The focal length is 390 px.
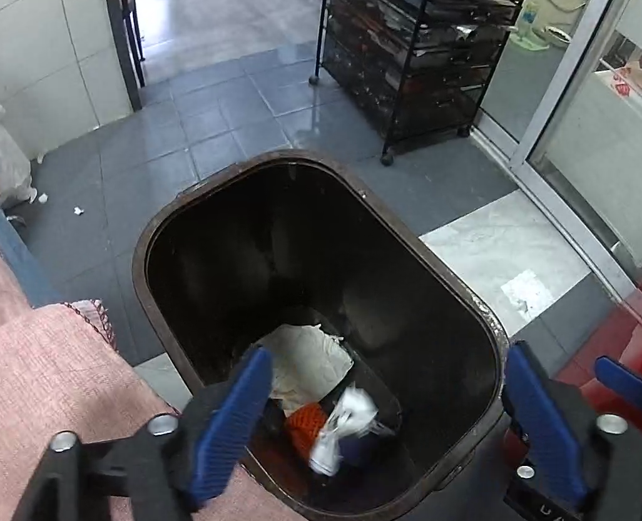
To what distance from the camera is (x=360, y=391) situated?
19.86 inches

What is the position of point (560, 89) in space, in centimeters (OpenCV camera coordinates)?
(60.4, -44.9, 78.4)

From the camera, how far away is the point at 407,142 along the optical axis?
1.133 m

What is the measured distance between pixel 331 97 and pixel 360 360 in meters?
0.985

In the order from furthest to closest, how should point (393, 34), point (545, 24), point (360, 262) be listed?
point (545, 24) → point (393, 34) → point (360, 262)

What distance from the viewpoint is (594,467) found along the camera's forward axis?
54mm

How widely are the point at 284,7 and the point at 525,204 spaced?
1.896 meters

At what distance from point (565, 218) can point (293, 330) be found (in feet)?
2.852

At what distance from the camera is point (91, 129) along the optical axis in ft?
3.770

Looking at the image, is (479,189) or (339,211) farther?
(479,189)

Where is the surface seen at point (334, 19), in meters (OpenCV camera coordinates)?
(0.012, -0.753, 1.043)

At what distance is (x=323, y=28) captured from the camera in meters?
1.116

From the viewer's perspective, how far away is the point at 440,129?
3.591 feet

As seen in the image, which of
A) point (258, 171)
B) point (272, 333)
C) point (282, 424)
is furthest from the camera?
point (272, 333)

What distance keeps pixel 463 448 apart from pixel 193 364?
195 millimetres

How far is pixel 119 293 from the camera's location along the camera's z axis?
84.9 cm

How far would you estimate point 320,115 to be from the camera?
1.191 meters

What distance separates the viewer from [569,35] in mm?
1692

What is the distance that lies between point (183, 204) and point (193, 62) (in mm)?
1656

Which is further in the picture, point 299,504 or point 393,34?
point 393,34

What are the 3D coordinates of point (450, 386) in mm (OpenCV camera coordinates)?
(126, 128, 356)

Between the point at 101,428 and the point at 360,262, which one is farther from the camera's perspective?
the point at 360,262

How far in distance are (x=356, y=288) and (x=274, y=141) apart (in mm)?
811
